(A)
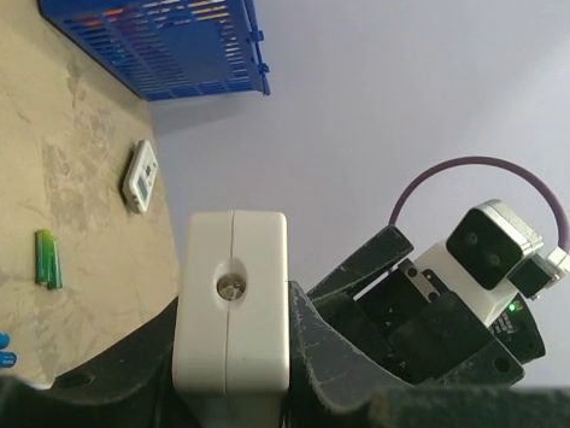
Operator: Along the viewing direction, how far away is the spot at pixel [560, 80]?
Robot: About 0.798 metres.
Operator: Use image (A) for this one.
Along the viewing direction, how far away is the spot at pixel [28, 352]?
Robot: About 0.327 metres.
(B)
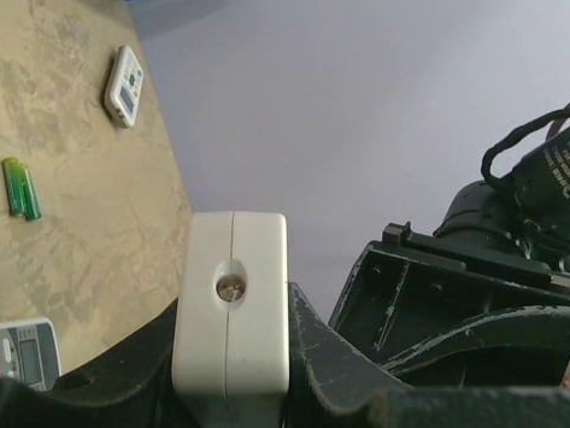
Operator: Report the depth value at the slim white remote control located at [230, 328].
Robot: About 0.078 metres.
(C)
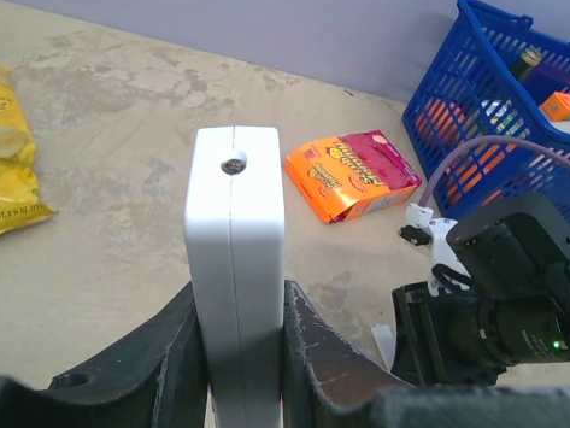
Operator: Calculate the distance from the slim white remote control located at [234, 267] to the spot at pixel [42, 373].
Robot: About 0.339 metres.
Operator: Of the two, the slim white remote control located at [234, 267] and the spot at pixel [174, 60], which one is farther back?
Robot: The spot at pixel [174, 60].
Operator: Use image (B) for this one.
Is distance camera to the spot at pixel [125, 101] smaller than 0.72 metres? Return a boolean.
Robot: True
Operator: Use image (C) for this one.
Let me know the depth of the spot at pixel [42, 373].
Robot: About 0.360 metres.
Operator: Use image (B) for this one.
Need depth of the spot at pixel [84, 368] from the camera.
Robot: About 0.077 metres.
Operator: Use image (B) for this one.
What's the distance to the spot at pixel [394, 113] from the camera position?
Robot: About 0.749 metres.
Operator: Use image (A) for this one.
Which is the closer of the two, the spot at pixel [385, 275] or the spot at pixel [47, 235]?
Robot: The spot at pixel [385, 275].
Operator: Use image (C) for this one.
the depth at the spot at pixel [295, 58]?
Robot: About 0.736 metres.
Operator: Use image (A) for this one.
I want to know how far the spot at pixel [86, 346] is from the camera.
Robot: About 0.411 metres.
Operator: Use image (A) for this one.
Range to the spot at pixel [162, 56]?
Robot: About 0.587 metres.
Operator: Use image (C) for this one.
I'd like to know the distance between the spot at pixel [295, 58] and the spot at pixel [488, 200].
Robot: About 0.357 metres.
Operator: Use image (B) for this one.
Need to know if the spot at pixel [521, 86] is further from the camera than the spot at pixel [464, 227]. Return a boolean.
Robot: True
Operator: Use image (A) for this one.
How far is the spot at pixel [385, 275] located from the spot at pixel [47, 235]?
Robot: About 0.266 metres.
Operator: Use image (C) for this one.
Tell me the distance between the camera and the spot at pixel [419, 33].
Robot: About 0.731 metres.
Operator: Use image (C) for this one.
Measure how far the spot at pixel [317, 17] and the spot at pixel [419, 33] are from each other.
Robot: About 0.169 metres.
